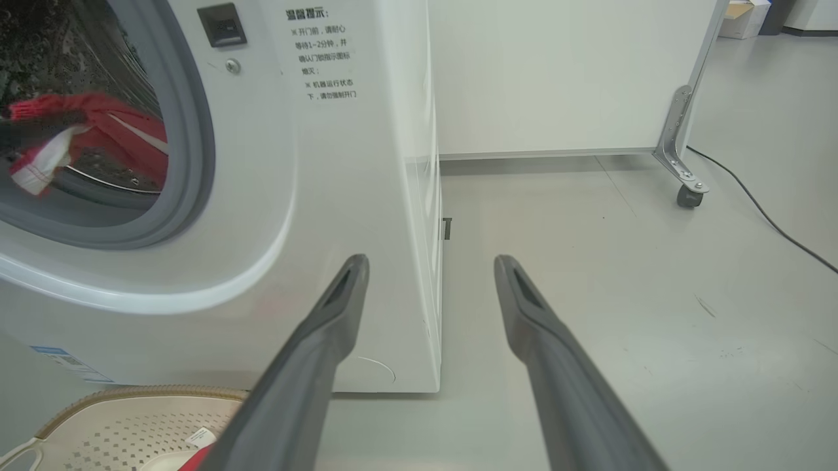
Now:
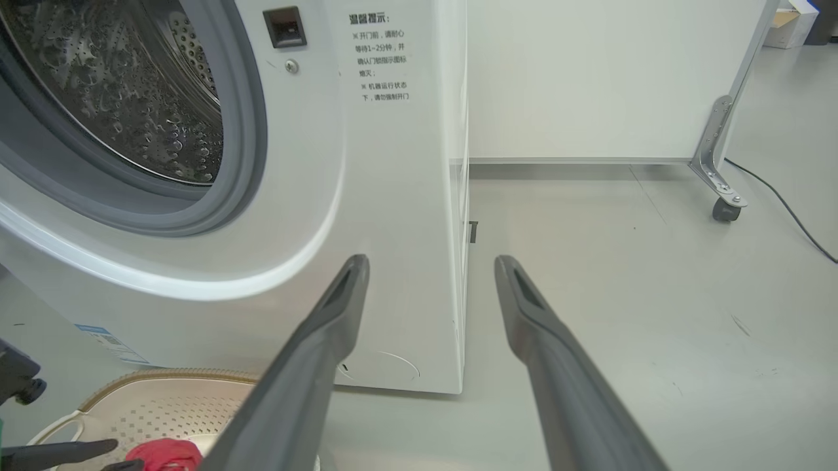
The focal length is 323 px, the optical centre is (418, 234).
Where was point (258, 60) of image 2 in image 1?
[196, 60]
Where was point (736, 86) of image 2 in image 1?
[694, 76]
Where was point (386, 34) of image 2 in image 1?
[326, 29]
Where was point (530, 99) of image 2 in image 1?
[498, 94]
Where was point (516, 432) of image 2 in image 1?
[494, 426]
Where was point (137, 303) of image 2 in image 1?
[94, 321]
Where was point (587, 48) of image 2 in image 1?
[551, 42]
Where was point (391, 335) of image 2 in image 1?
[363, 338]
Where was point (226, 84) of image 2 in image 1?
[165, 86]
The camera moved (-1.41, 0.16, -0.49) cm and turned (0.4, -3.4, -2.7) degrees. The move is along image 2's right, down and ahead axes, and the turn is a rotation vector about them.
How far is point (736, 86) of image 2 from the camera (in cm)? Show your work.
Same point in image 1: (694, 76)
Lens distortion: too large to triangulate
Depth ≈ 63.0 cm
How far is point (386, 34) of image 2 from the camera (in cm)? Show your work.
Same point in image 1: (326, 29)
Lens distortion: small
With the camera's turn undone = (326, 29) rotated by (-0.4, 3.4, 2.7) degrees = (356, 31)
Disparity in x = 356 - 386 = -30 px
Pixels from centre = 356 - 418 = -62 px
Depth = (focal length × move right - pixels from centre × move ahead) / disparity = (323 × (-1.41) - (-62) × (-0.49)) / (-30) = (-455.43 - 30.38) / (-30) = -485.81 / (-30) = 16.2 cm
